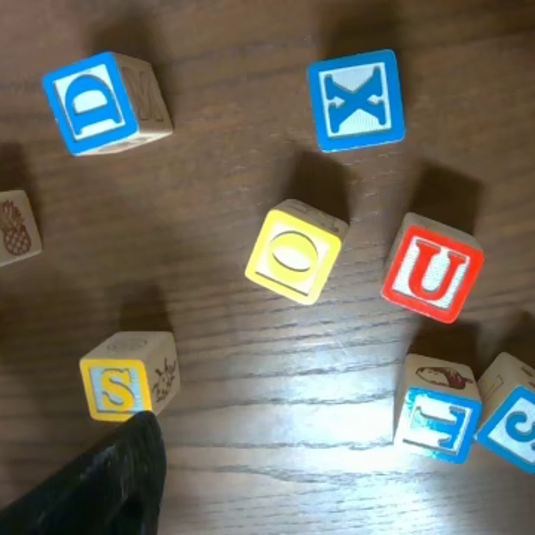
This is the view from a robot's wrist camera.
Shift needed to aim at the blue-edged block located at (352, 82), excluding any forward motion? No need to be exact.
Answer:
Move 0.00 meters to the right and 0.06 meters up to align with the blue-edged block located at (352, 82).
Identify whether the yellow cube located at (300, 238) is left or right of the gripper in the image.
Answer:
Left for the yellow cube located at (300, 238).
How much more must the gripper move forward for its fingers to be level with the blue-edged block located at (352, 82)? No need to be exact.
Answer:
0.10 meters.
Compute the depth of the yellow cube located at (300, 238) in camera coordinates. No need to be exact.
Answer:
Roughly 0.18 meters.
